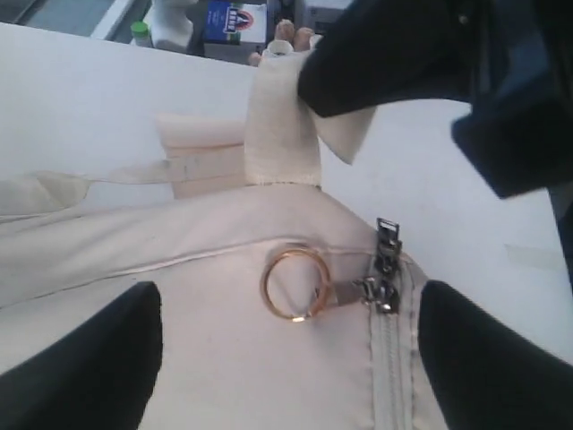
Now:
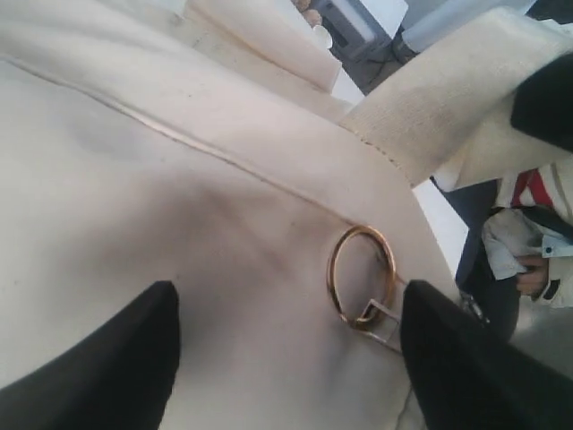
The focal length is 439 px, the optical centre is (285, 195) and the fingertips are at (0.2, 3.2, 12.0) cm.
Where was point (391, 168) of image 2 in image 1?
[294, 187]
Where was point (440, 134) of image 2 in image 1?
[296, 152]
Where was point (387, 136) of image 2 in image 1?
[274, 173]
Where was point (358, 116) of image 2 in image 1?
[249, 173]
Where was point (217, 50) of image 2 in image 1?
[197, 163]
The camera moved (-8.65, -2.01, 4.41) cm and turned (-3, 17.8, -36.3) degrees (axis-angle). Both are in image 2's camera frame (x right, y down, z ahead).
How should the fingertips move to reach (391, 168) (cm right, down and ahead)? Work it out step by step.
Same point in image 1: (294, 187)
Lens distortion: small
Without the rotation = (294, 187) rotated by (3, -17.8, 36.3) degrees = (174, 128)
Disparity in x = 174 − 391 = -217 px
Pixels from centre = 174 − 285 = -111 px
Depth = (focal length × move right − pixels from centre × move ahead) ÷ disparity = (439 × (-8.65) − (-111) × 4.41) ÷ (-217) = (-3797.35 − (-489.51)) ÷ (-217) = -3307.84 ÷ (-217) = 15.2 cm
Right of the camera = (x − centre x) × depth ÷ focal length = (391 − 285) × 15.2 ÷ 439 = 3.7 cm
Down from the camera = (y − centre y) × depth ÷ focal length = (168 − 195) × 15.2 ÷ 439 = -0.9 cm
Offset = (right, down, depth) − fingertips = (3.7, -0.9, 15.2) − (0.2, 3.2, 12.0) = (3.5, -4.1, 3.2) cm
Would closing now pinch that exact spot? no
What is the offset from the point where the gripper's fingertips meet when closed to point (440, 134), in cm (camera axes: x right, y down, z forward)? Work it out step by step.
Same point in image 1: (296, 152)
Lens distortion: small
Without the rotation = (296, 152) rotated by (3, -17.8, 36.3) degrees = (197, 101)
Disparity in x = 197 − 440 = -243 px
Pixels from centre = 197 − 285 = -88 px
Depth = (focal length × move right − pixels from centre × move ahead) ÷ disparity = (439 × (-8.65) − (-88) × 4.41) ÷ (-243) = (-3797.35 − (-388.08)) ÷ (-243) = -3409.27 ÷ (-243) = 14.0 cm
Right of the camera = (x − centre x) × depth ÷ focal length = (440 − 285) × 14.0 ÷ 439 = 4.9 cm
Down from the camera = (y − centre y) × depth ÷ focal length = (134 − 195) × 14.0 ÷ 439 = -1.9 cm
Offset = (right, down, depth) − fingertips = (4.9, -1.9, 14.0) − (0.2, 3.2, 12.0) = (4.7, -5.1, 2.0) cm
Would closing now pinch that exact spot? no
